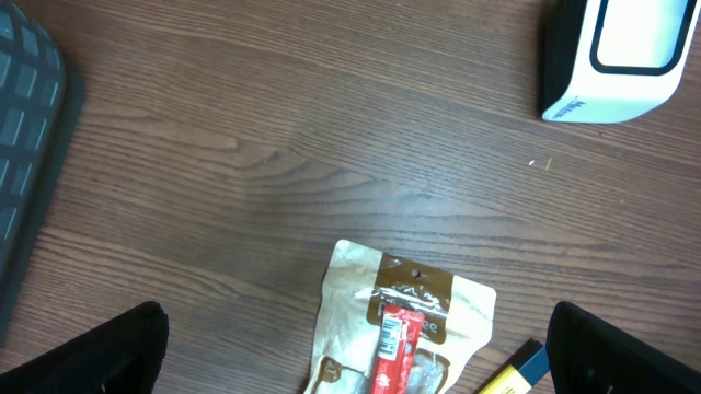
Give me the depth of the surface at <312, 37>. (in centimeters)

around 33.8 centimeters

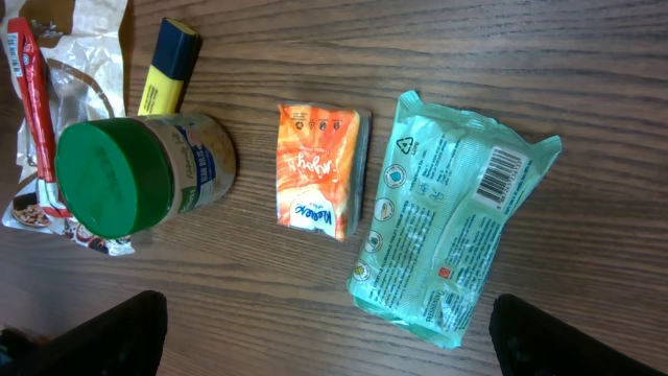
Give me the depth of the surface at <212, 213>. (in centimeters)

around 26.7 centimeters

